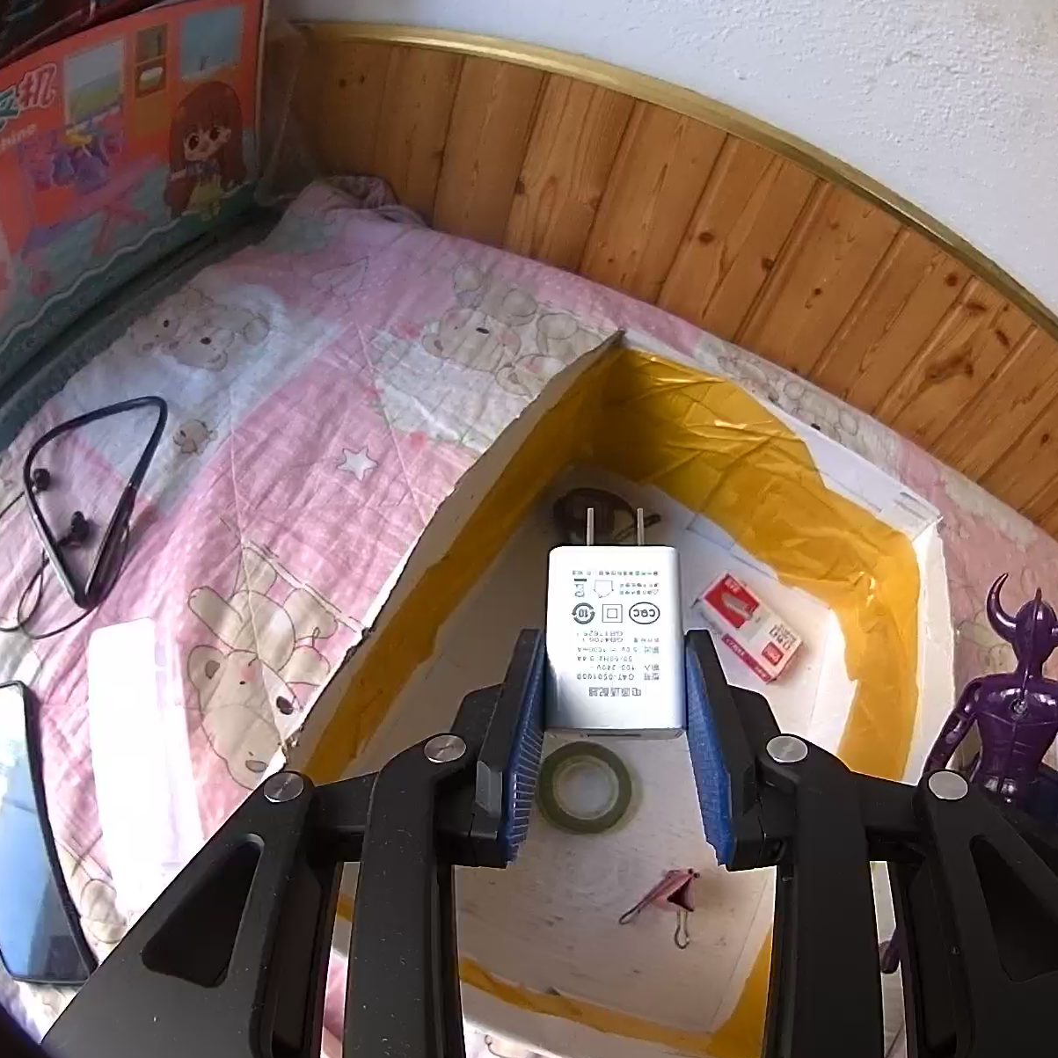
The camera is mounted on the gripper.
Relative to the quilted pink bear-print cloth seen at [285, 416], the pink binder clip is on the right in the image.
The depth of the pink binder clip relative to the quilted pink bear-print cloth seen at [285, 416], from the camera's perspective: closer.
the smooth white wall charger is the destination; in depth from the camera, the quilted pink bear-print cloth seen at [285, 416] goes closer
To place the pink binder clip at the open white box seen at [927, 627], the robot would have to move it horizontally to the right in the image.
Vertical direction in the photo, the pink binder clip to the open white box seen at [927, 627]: up.
